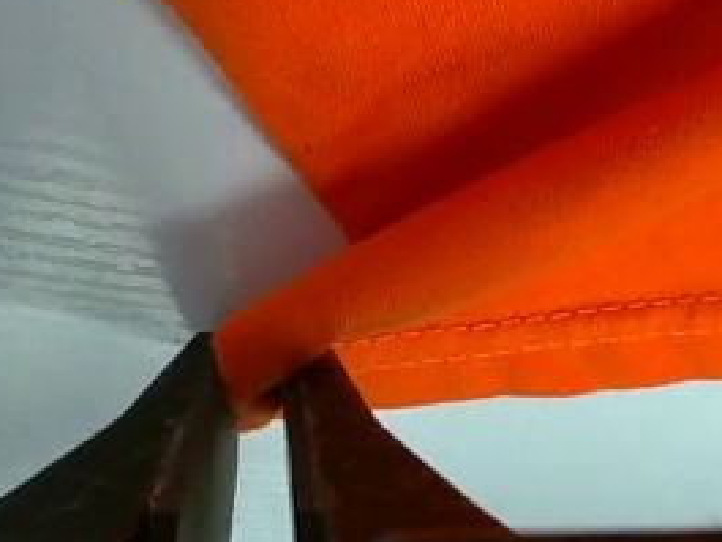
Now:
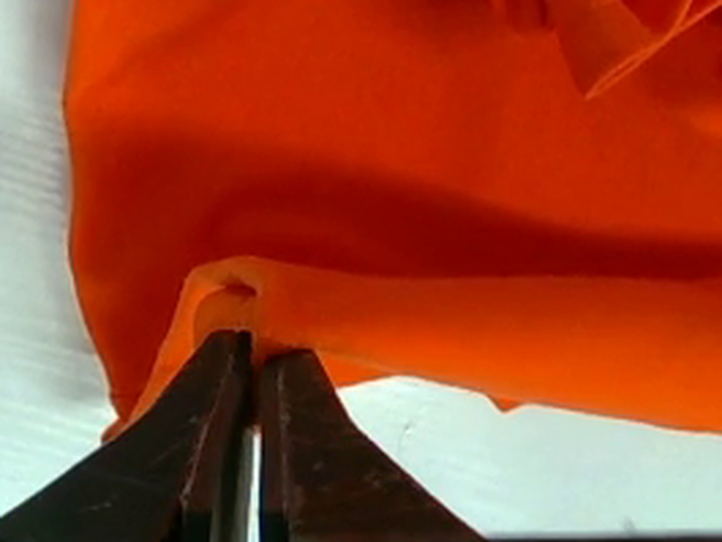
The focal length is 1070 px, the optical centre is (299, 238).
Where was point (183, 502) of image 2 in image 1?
on the gripper
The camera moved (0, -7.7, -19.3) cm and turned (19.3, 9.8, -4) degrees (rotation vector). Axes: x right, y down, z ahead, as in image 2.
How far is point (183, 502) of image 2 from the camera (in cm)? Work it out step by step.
In image 1: it moves with the camera, so can't triangulate
Estimated depth: about 8.7 cm
